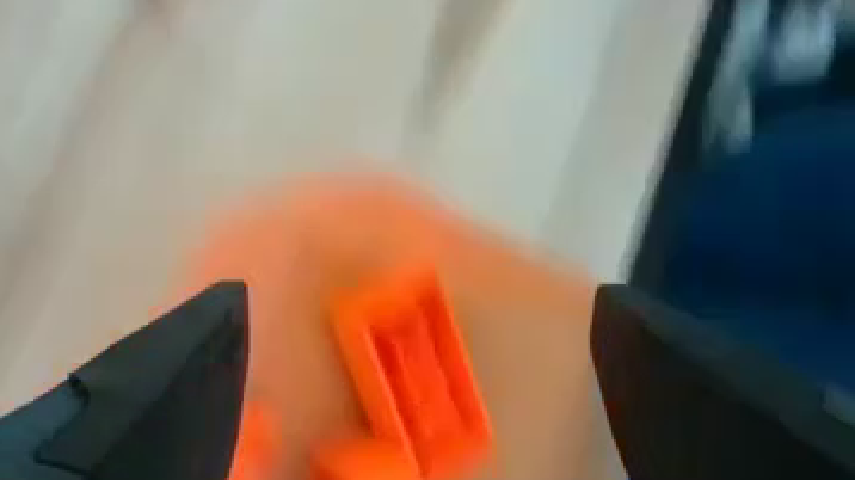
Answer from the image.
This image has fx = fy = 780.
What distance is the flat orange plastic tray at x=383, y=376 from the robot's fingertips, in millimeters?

129 millimeters.

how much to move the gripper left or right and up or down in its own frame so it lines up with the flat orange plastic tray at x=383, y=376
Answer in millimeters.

Left 5 millimeters / down 77 millimeters.

